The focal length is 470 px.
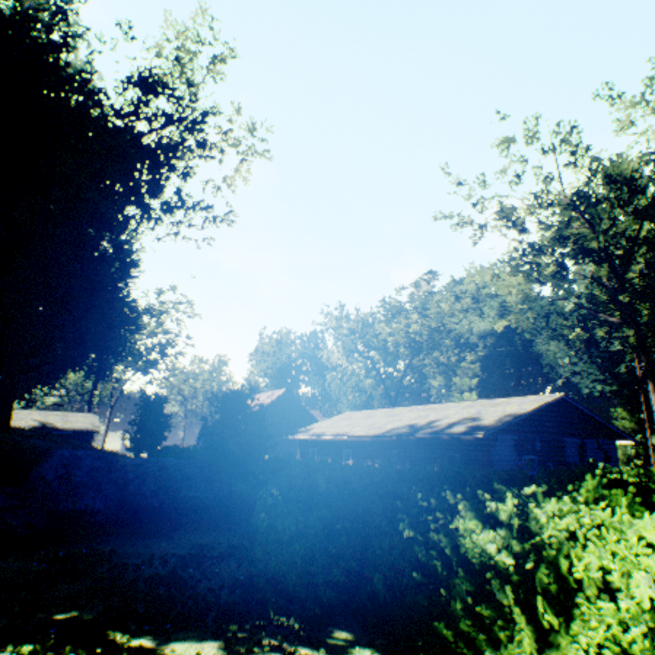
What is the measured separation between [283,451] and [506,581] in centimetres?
6016

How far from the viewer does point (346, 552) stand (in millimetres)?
8240

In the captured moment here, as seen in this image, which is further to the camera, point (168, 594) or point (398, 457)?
point (398, 457)

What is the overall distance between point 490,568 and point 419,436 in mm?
20834

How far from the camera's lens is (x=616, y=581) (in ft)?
16.1

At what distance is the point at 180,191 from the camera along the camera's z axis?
28.0 meters

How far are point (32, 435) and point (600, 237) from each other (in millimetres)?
32800

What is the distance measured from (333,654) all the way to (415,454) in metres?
20.8

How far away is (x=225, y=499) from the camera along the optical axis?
19113 millimetres

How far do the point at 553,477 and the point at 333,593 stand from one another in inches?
350

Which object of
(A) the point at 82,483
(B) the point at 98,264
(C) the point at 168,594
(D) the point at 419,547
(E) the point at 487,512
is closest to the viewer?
(E) the point at 487,512

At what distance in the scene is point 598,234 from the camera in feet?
102

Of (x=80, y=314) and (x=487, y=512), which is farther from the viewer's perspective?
(x=80, y=314)

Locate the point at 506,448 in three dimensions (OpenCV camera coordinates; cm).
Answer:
(862, 581, 2294)

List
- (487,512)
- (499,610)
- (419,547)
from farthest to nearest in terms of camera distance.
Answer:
(419,547) → (487,512) → (499,610)

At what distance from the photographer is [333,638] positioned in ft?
24.2

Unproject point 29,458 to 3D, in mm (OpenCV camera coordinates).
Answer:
(-10679, 4691, 16692)

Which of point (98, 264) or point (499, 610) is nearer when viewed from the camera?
point (499, 610)

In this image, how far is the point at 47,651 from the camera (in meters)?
5.76

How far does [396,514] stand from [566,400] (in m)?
20.7

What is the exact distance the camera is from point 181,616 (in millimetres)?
7968

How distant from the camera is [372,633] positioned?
25.3 ft

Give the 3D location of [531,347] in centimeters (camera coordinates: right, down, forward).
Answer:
(3165, 311, 7344)
